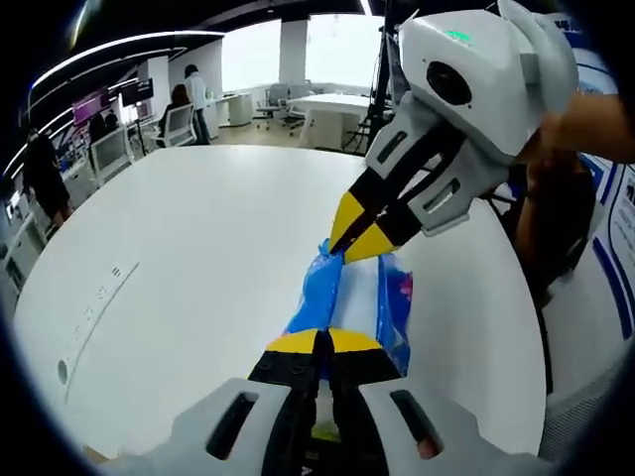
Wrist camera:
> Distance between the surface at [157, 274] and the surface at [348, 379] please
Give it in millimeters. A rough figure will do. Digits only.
261
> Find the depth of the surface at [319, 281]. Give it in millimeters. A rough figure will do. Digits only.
147
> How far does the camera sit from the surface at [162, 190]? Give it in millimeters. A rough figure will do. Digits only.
354
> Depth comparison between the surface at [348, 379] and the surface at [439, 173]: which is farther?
surface at [439, 173]
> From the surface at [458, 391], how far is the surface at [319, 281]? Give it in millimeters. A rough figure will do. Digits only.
167
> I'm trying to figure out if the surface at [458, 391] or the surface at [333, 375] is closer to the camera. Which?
surface at [333, 375]
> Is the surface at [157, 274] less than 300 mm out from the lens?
Yep
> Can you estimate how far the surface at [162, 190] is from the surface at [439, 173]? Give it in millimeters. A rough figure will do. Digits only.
497
